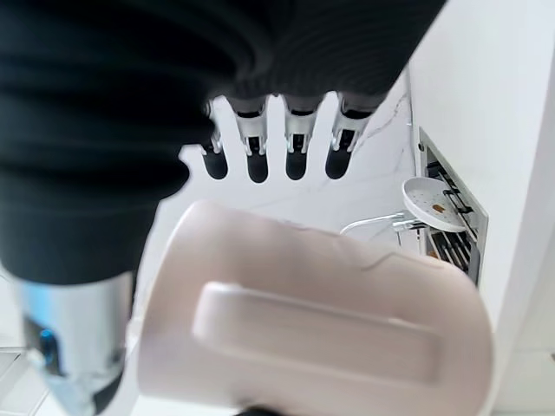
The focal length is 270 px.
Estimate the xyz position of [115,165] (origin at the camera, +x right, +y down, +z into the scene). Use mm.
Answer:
(-29, -11, 54)

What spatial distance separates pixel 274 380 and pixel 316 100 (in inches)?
4.82

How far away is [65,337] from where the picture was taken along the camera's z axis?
69 mm

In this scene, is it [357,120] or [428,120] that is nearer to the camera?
[357,120]

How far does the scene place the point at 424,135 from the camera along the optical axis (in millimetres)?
611

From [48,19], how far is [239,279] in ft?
0.235

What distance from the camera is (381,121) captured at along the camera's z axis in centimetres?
70.5

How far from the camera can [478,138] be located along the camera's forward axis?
1.288 ft

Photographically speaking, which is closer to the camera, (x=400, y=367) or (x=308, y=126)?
(x=400, y=367)

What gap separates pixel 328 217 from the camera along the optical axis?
885 millimetres

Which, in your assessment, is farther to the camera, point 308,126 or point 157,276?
point 308,126

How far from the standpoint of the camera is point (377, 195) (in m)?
0.824

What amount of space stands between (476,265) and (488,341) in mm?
471

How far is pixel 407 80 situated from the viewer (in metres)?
0.650

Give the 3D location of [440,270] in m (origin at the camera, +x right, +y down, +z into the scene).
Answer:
(0.065, 0.018, 0.101)

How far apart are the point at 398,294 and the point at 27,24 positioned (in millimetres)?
110

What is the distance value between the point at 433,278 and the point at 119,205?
0.335ft

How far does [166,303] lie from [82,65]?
0.065 metres

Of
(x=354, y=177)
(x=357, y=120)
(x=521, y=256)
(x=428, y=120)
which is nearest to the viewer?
(x=357, y=120)

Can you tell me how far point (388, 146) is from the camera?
29.00 inches

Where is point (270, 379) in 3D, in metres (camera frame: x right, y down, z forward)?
(0.002, 0.050, 0.087)

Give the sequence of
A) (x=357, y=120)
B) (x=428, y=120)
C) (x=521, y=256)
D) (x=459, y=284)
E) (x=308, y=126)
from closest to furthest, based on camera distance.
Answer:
(x=459, y=284), (x=357, y=120), (x=308, y=126), (x=521, y=256), (x=428, y=120)

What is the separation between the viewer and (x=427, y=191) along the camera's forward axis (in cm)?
55.0
